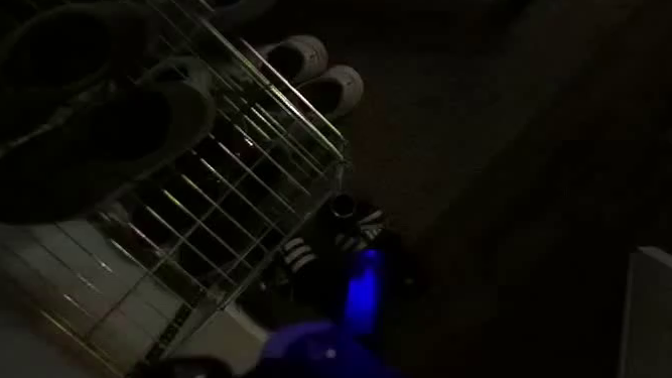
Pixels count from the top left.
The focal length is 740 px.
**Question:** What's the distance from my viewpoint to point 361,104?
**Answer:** Point 361,104 is at a depth of 148.4 cm.

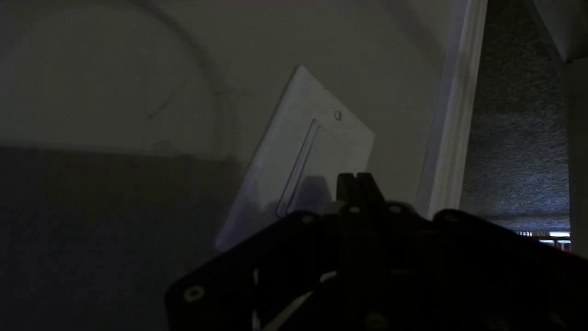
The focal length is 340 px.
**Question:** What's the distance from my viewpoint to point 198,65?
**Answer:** Point 198,65 is at a depth of 18.2 cm.

